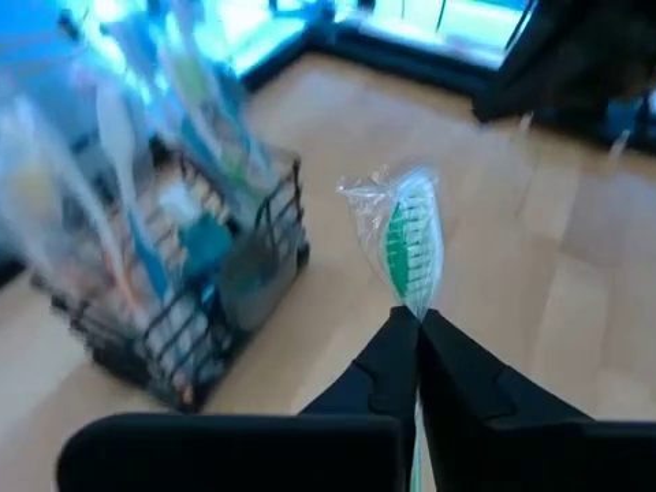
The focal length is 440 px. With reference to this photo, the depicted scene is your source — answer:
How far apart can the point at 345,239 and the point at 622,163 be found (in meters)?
0.329

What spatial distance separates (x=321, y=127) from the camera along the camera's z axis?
49.7 centimetres

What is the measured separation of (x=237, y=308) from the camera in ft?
0.865

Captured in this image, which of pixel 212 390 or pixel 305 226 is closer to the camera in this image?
pixel 212 390

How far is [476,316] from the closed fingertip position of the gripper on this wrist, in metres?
0.247

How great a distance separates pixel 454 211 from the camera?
0.409 meters

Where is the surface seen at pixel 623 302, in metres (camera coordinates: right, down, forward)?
(0.242, 0.047, 0.338)

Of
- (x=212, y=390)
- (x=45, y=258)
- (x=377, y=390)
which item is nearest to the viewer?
(x=377, y=390)

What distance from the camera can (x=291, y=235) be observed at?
1.059ft

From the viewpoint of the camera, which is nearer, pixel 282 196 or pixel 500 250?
pixel 282 196

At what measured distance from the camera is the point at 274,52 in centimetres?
57.2

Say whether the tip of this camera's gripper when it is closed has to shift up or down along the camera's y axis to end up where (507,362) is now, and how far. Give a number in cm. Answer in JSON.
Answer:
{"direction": "down", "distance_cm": 6.4}

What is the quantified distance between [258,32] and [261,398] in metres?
0.507

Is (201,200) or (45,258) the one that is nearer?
(45,258)

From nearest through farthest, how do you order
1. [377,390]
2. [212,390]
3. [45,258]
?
[377,390] < [45,258] < [212,390]

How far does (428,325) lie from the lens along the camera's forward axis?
0.092m

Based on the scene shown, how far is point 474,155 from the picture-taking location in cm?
46.6

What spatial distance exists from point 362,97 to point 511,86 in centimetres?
34.1

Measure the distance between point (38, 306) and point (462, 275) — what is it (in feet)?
1.070

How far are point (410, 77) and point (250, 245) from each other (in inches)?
15.69

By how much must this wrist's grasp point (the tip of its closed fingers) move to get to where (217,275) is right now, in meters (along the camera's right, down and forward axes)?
(-0.081, -0.004, 0.143)

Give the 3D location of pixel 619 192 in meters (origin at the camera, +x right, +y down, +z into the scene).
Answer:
(0.301, -0.056, 0.427)

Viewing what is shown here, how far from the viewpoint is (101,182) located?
0.679ft

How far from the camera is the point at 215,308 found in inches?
10.28

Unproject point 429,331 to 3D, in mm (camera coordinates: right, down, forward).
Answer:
(21, 18, 89)

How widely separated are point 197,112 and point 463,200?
10.32 inches

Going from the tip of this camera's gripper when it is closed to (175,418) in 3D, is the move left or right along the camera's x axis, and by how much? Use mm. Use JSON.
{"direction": "left", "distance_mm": 33}
